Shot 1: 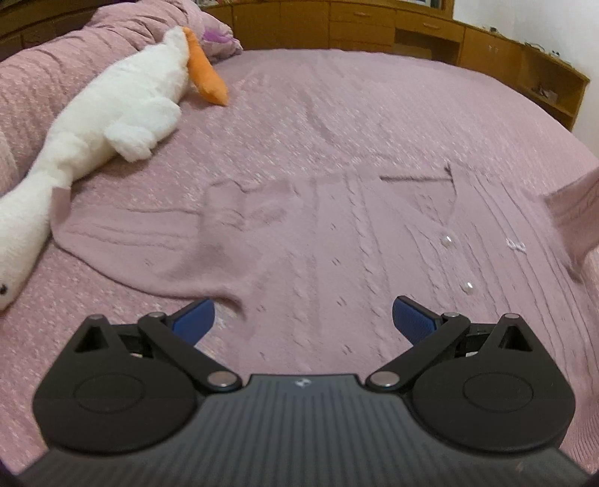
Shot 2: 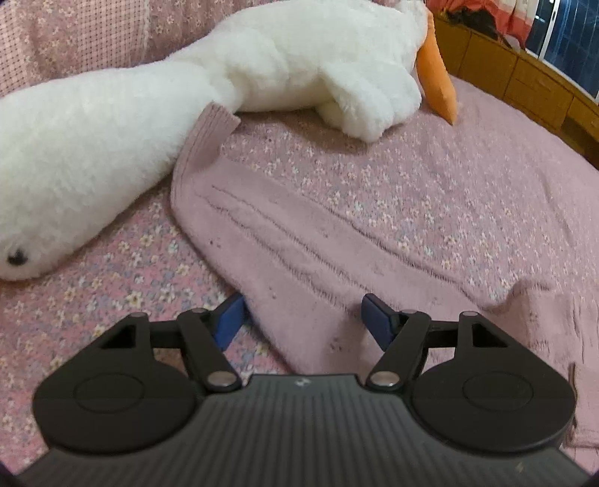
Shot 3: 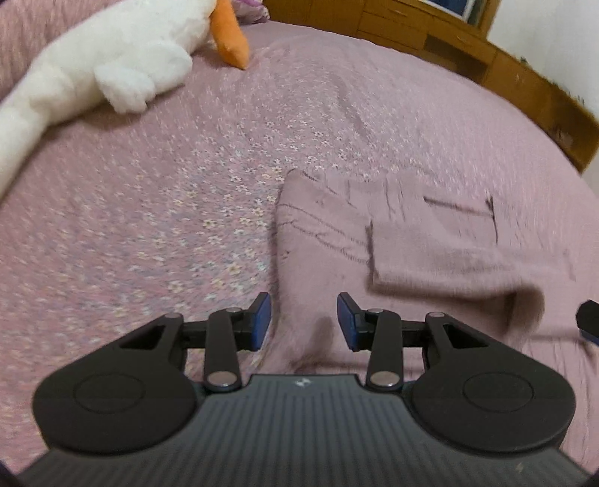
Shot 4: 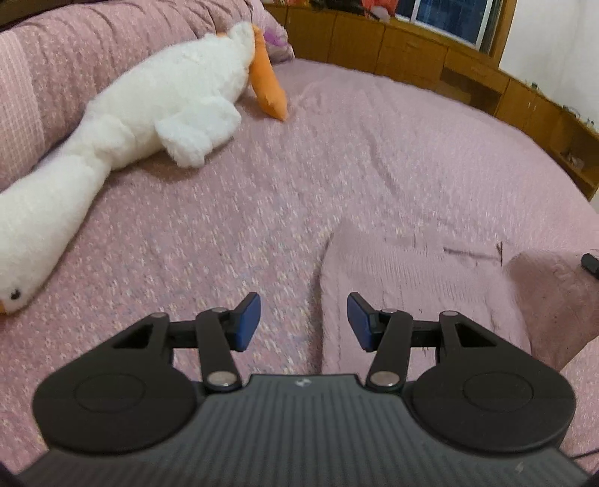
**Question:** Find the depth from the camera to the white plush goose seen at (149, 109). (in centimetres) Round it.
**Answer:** about 37 cm

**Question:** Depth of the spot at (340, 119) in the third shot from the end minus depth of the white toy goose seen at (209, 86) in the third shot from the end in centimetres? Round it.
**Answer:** about 10 cm

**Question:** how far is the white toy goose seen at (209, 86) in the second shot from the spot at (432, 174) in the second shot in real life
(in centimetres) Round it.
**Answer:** about 27 cm

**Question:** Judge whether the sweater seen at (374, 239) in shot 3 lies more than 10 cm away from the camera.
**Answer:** yep

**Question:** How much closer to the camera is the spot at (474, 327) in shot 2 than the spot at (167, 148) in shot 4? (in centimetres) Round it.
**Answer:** 30 cm

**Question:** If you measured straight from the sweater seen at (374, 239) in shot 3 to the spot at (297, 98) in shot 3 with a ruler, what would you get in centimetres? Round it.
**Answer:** about 33 cm

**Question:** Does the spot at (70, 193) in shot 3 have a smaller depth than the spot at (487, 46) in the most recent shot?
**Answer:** yep

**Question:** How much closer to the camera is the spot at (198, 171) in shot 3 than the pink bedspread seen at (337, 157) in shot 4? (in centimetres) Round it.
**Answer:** 25 cm

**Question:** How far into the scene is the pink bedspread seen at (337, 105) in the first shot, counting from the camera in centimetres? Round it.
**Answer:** about 62 cm

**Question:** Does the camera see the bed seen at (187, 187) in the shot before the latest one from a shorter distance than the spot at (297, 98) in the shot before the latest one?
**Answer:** yep

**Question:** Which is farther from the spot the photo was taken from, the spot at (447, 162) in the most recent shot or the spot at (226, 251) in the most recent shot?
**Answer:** the spot at (447, 162) in the most recent shot

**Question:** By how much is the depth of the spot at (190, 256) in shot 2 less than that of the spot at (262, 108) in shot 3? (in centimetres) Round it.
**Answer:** 23 cm

